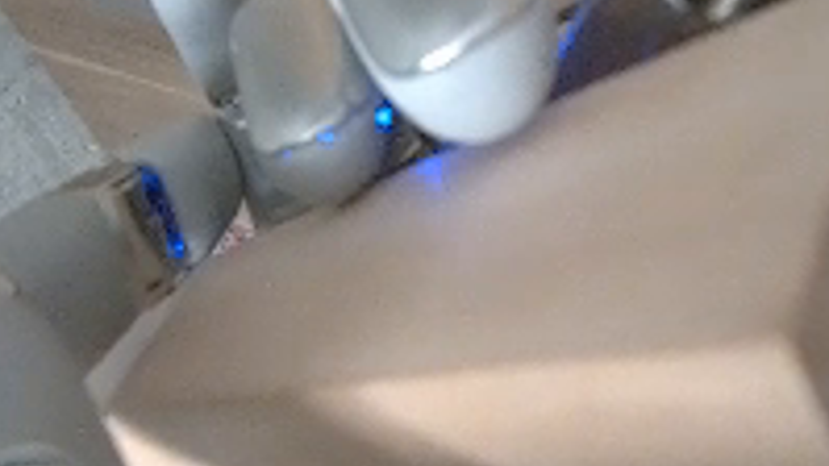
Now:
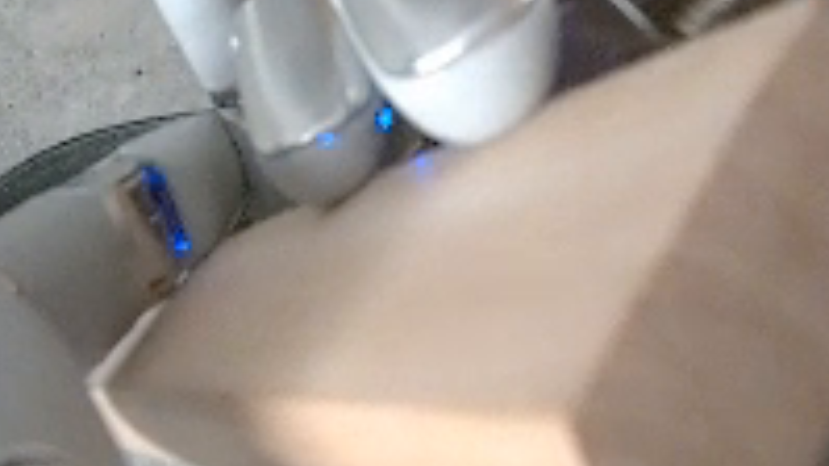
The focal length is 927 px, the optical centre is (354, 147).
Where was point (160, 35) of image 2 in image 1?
out of view
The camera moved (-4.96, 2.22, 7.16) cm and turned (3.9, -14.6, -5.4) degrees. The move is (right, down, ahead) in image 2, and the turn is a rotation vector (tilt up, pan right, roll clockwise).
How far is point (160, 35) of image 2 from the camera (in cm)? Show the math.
Match in image 1: out of view, so can't triangulate
Depth by eye ≈ 81.8 cm
